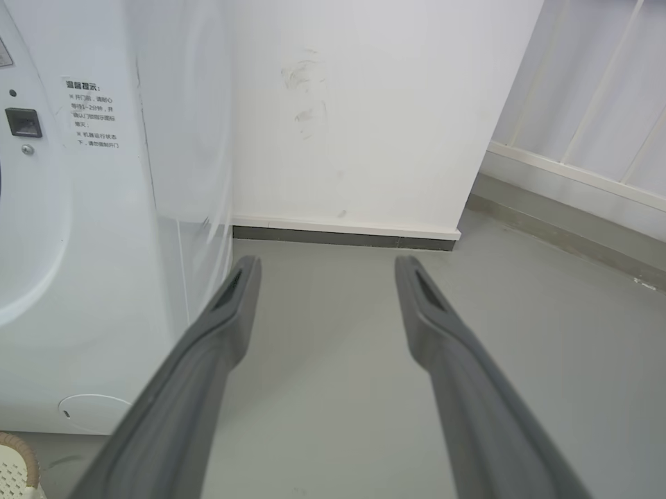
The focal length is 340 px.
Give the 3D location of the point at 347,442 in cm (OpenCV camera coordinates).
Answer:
(2.4, 32.0, 56.6)

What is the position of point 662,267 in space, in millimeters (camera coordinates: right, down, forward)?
(1067, 58, 1095)

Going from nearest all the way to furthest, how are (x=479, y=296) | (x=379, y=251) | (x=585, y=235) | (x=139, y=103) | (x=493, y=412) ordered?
(x=493, y=412)
(x=139, y=103)
(x=479, y=296)
(x=379, y=251)
(x=585, y=235)

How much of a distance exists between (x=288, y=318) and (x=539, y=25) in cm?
135.3

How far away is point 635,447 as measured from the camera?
0.623 m

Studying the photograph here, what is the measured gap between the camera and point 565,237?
1.231 metres

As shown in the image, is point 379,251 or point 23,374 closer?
point 23,374

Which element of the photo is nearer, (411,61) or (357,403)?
(357,403)

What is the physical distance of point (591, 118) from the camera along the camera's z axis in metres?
1.238

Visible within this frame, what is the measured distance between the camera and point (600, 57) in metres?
1.157

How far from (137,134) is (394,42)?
714mm

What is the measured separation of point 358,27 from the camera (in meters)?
0.753

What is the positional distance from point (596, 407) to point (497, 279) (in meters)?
0.408

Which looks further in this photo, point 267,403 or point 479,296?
point 479,296

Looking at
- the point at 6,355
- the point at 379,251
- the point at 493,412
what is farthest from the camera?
the point at 379,251

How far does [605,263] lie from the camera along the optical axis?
46.36 inches

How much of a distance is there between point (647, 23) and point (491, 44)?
2.346ft

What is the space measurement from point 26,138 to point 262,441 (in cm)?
51.0

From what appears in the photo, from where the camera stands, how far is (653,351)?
843 millimetres

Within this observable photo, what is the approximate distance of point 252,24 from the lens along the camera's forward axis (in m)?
0.730

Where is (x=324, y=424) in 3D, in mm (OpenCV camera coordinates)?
(-15, 300, 587)

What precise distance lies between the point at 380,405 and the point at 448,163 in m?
0.660

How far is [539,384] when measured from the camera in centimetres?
71.9
